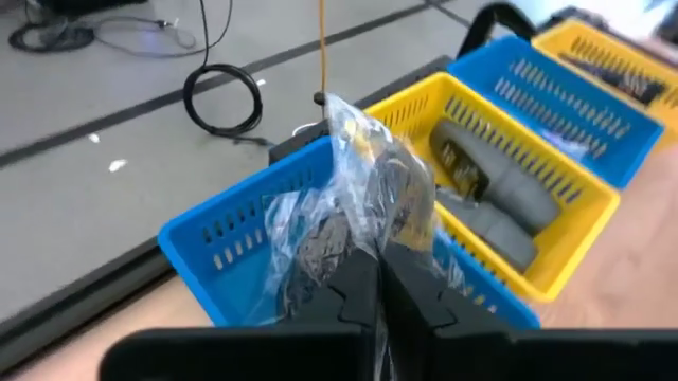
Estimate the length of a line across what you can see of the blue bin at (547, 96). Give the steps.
Physical size ≈ 14.8 cm
Opposite edges: (477, 49), (643, 159)
Size in pixels = √((643 − 477)² + (159 − 49)²) = 199 px
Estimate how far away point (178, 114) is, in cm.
129.7
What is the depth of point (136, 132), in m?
1.222
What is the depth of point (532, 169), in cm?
24.8
